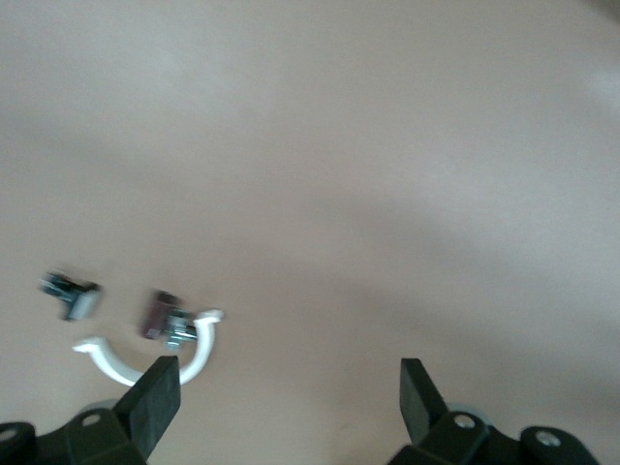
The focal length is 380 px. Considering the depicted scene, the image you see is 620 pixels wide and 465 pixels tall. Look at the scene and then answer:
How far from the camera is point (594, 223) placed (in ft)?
1.702

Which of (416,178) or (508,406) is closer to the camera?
(416,178)

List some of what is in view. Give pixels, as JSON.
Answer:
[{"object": "white C-shaped ring", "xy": [146, 359]}]

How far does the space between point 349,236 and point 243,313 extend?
0.598ft

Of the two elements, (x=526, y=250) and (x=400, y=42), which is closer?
(x=400, y=42)

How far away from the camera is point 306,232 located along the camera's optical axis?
50.2 cm

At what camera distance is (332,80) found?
45.7 centimetres

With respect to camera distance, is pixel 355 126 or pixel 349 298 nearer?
pixel 355 126

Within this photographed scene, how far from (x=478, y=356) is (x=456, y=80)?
1.287 feet

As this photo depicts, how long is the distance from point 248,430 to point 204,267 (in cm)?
27.0

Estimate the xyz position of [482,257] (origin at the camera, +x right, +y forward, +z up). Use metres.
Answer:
(0.237, 0.523, -0.029)

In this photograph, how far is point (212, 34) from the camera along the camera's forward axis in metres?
0.438

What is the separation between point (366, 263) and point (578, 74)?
35.9 centimetres

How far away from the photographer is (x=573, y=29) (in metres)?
0.454

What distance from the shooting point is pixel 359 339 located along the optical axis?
0.545 meters

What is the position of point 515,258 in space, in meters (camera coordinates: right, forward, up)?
(0.286, 0.526, -0.030)

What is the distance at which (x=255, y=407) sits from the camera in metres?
0.565

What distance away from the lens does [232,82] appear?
0.452 metres
